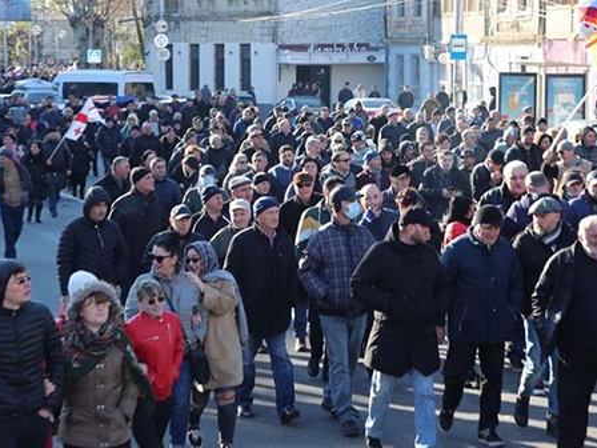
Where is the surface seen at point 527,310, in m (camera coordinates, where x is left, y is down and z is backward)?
(-1.63, 0.61, -10.97)

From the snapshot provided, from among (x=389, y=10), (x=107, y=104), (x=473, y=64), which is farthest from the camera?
(x=389, y=10)

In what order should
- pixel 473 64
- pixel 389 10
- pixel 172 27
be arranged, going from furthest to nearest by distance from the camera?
pixel 172 27
pixel 389 10
pixel 473 64

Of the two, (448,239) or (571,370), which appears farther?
(448,239)

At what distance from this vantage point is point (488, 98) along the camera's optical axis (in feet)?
165

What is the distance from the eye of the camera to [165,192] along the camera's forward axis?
15407mm

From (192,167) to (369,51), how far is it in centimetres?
4942

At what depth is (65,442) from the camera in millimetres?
8062

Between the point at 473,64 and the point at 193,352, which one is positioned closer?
the point at 193,352

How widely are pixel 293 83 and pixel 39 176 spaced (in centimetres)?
4629

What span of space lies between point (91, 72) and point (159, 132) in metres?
23.5

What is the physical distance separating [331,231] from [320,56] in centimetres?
5793

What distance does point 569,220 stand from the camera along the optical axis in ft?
40.8

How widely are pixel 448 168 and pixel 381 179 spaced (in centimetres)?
177

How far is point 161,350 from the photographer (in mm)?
8567

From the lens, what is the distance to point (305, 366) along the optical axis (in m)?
13.2

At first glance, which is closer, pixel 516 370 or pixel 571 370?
pixel 571 370

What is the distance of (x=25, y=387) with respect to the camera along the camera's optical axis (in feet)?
25.5

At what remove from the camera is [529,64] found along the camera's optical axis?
4624cm

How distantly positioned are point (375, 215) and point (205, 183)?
3639 millimetres

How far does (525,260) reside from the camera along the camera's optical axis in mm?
11076

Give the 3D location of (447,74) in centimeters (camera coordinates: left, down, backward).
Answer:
(-546, -550, -5637)

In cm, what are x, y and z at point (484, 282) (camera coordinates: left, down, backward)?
(-122, 38, -1011)
